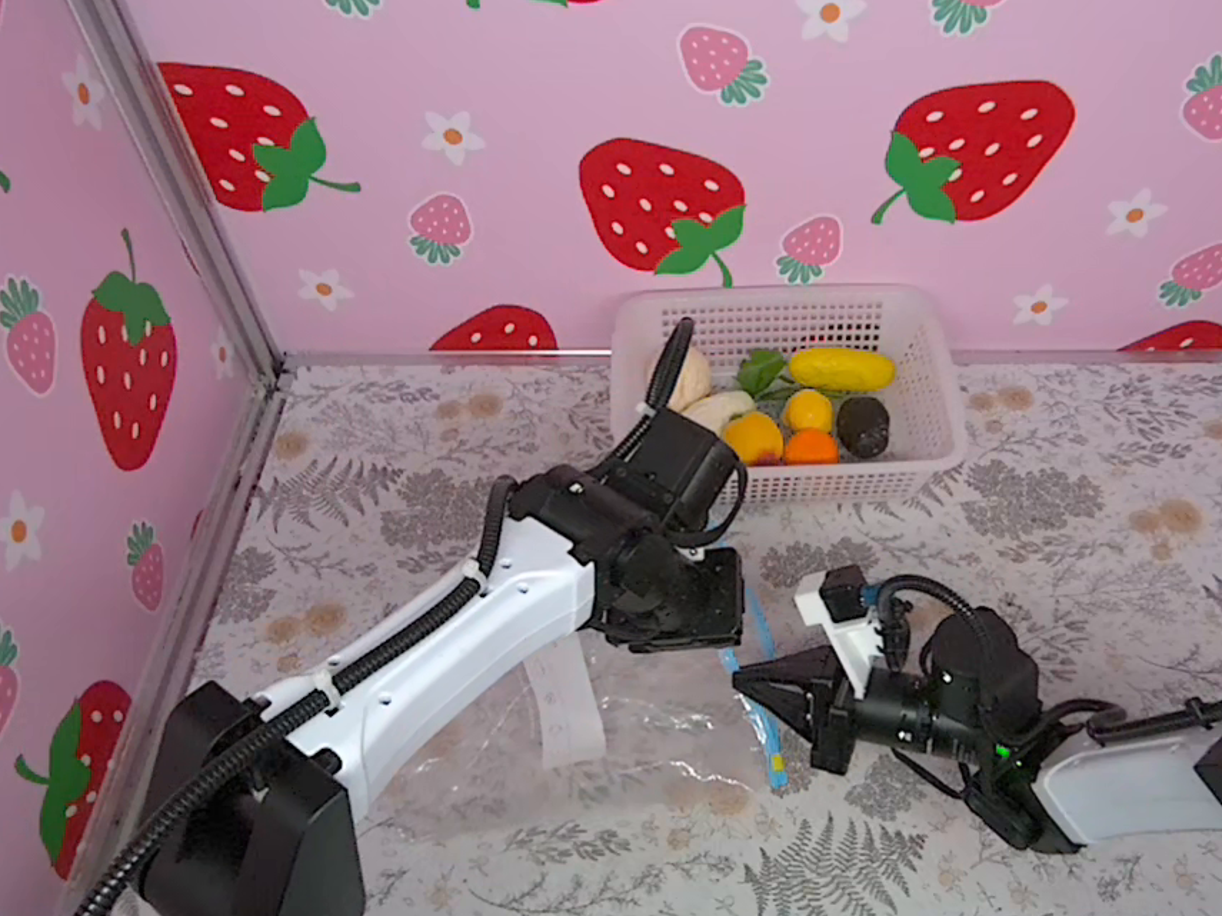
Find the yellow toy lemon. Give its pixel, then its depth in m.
(808, 412), 1.136 m
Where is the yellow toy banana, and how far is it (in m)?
(829, 369), 1.168 m
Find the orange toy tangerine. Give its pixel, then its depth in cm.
(808, 445), 110.8 cm
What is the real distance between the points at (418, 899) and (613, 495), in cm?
45.7
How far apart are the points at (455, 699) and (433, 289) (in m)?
0.762
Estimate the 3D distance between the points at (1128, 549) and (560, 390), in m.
0.643
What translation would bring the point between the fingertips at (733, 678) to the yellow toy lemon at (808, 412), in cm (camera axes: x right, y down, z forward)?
8.8, -22.5, 30.7
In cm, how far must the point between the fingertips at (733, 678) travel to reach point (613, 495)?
27.8
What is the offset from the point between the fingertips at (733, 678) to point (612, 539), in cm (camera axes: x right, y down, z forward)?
-7.4, -12.9, -24.7
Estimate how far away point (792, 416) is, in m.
1.136
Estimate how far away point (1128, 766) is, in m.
0.607
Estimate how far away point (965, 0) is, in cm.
95.2
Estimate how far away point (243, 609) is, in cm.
102.7
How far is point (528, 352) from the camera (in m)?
1.282
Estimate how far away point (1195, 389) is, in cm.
121.8
